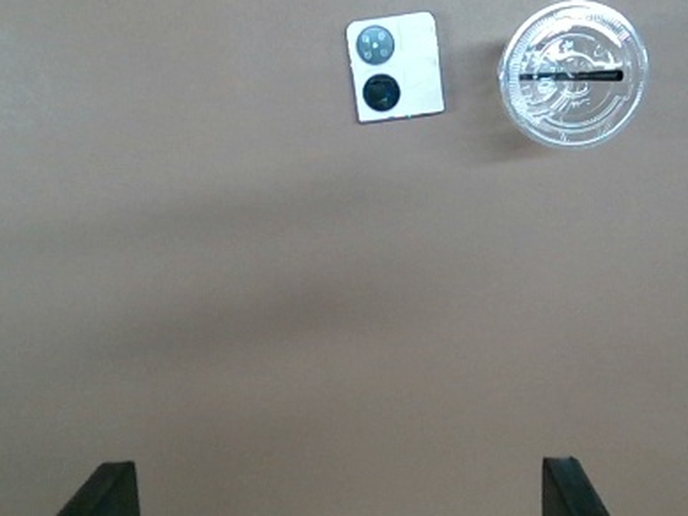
In this image, the depth of the surface at 577,234 is roughly 60.3 centimetres.
The image puts the surface at 384,232 at a depth of 61.7 centimetres.
Going straight from the surface at 36,228 to the surface at 441,207 covers 37.1 centimetres.
The surface at 648,359 appears at a camera distance of 62.6 centimetres.
